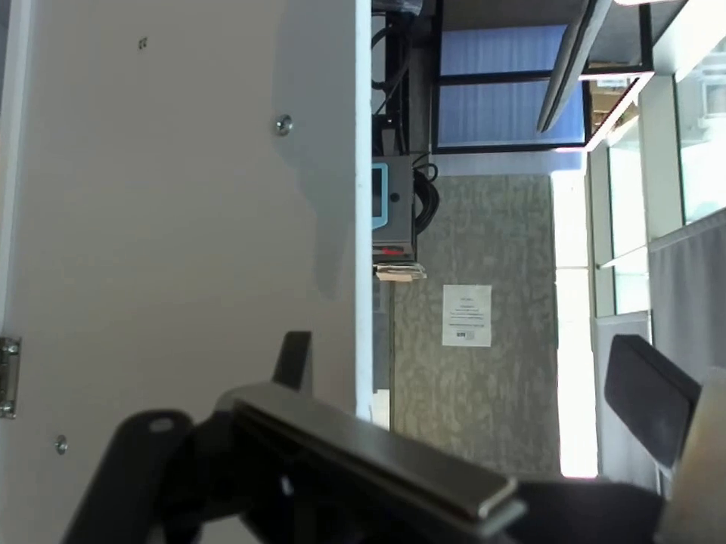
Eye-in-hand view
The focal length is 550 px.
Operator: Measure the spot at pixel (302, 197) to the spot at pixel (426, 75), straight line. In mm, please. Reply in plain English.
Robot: As the crow flies, the spot at pixel (302, 197) to the spot at pixel (426, 75) is 2101 millimetres.
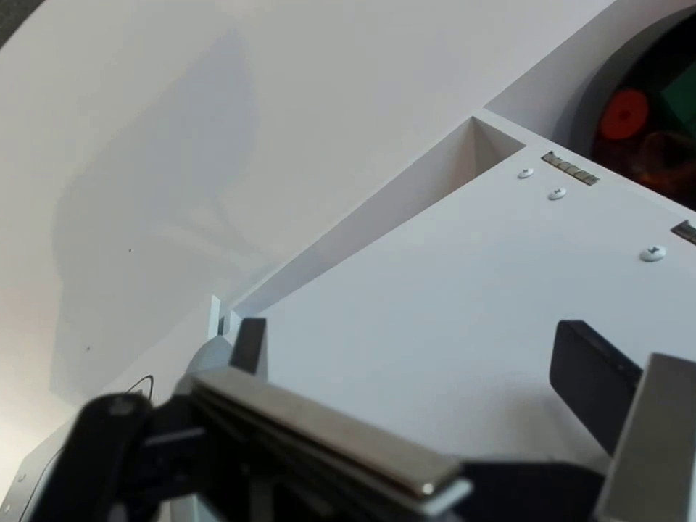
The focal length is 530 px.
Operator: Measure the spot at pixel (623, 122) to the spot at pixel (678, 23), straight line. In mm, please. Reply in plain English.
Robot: As the crow flies, the spot at pixel (623, 122) to the spot at pixel (678, 23) is 68 millimetres.
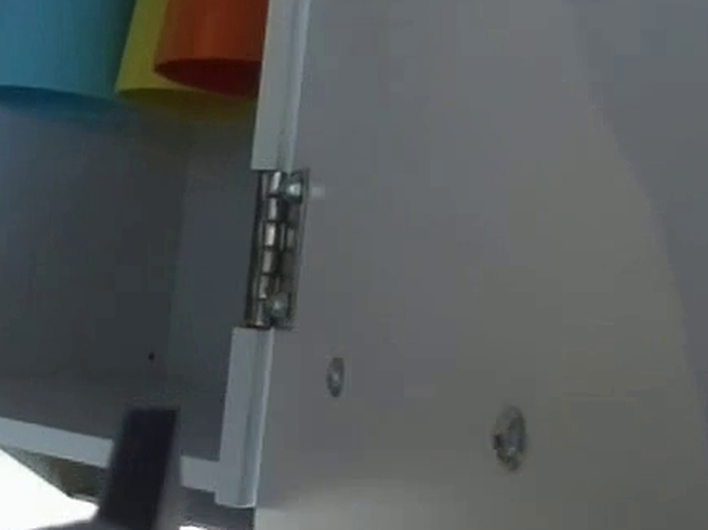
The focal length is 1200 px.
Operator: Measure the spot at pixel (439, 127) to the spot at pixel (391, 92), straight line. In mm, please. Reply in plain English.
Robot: As the crow flies, the spot at pixel (439, 127) to the spot at pixel (391, 92) is 26 millimetres.
